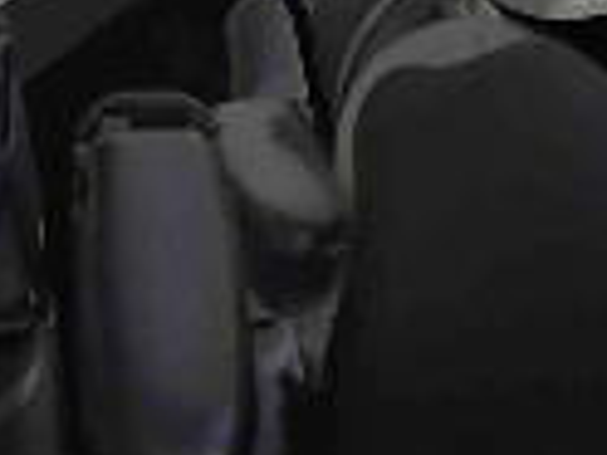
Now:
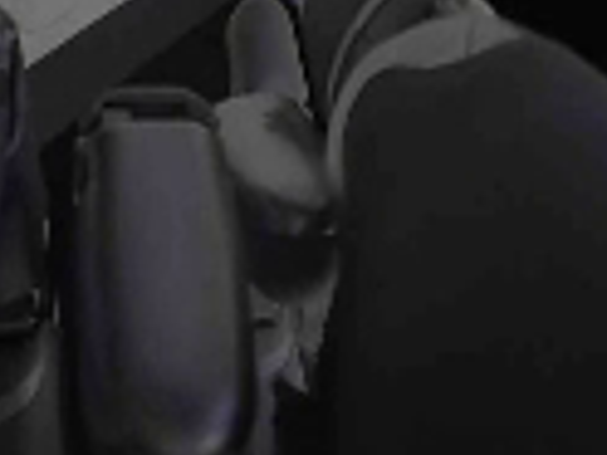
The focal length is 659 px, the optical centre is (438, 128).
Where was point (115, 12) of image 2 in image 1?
out of view
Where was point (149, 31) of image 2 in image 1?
out of view
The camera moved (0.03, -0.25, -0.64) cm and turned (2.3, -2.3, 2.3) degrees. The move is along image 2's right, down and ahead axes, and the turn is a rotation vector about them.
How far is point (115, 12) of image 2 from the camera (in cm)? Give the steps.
Same point in image 1: out of view, so can't triangulate
Estimated depth ≈ 31.5 cm
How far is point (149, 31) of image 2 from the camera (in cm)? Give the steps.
Same point in image 1: out of view, so can't triangulate
Estimated depth ≈ 39.0 cm
